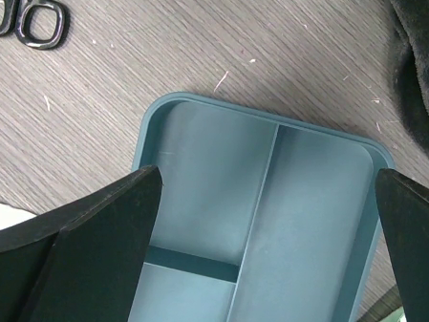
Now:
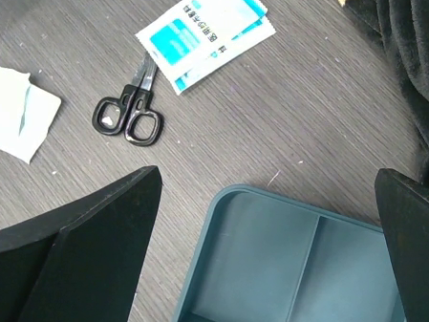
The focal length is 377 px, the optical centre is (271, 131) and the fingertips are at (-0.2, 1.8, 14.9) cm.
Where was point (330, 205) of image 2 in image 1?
[290, 111]
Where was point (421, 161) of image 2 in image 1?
[397, 54]
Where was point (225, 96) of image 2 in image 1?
out of view
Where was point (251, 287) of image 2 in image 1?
[203, 208]
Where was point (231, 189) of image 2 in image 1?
[169, 99]
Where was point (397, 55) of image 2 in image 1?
out of view
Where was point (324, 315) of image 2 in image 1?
[286, 231]
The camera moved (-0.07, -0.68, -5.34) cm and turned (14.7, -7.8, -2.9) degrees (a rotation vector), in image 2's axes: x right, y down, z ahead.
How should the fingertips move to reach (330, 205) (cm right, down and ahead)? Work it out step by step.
In image 1: (290, 111)
Lens distortion: small
With the camera's turn undone = (290, 111) rotated by (-14.7, 7.8, 2.9) degrees = (342, 212)
Shift in x = 342 - 330 = 12 px
Pixels from centre = 342 - 271 = 71 px
Depth = (focal length · move right - pixels from centre · move ahead) / shift = (377 · (-0.07) - 71 · (-5.34)) / 12 = (-26.39 - (-379.14)) / 12 = 352.75 / 12 = 29.4 cm
Right of the camera = (x - centre x) · depth / focal length = (330 - 271) · 29.4 / 377 = 4.6 cm
Down from the camera = (y - centre y) · depth / focal length = (205 - 131) · 29.4 / 377 = 5.8 cm
Offset = (right, down, depth) - fingertips = (4.6, 5.8, 29.4) - (-0.2, 1.8, 14.9) = (4.8, 4.0, 14.5) cm
Would closing now pinch that exact spot? no
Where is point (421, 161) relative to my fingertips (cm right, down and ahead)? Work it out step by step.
In image 1: (397, 54)
Lens distortion: small
With the camera's turn undone = (397, 54) rotated by (-14.7, 7.8, 2.9) degrees = (456, 158)
Shift in x = 456 - 421 = 35 px
Pixels from centre = 456 - 271 = 185 px
Depth = (focal length · move right - pixels from centre · move ahead) / shift = (377 · (-0.07) - 185 · (-5.34)) / 35 = (-26.39 - (-987.9)) / 35 = 961.51 / 35 = 27.5 cm
Right of the camera = (x - centre x) · depth / focal length = (421 - 271) · 27.5 / 377 = 10.9 cm
Down from the camera = (y - centre y) · depth / focal length = (161 - 131) · 27.5 / 377 = 2.2 cm
Offset = (right, down, depth) - fingertips = (10.9, 2.2, 27.5) - (-0.2, 1.8, 14.9) = (11.1, 0.4, 12.6) cm
Would closing now pinch that exact spot? no
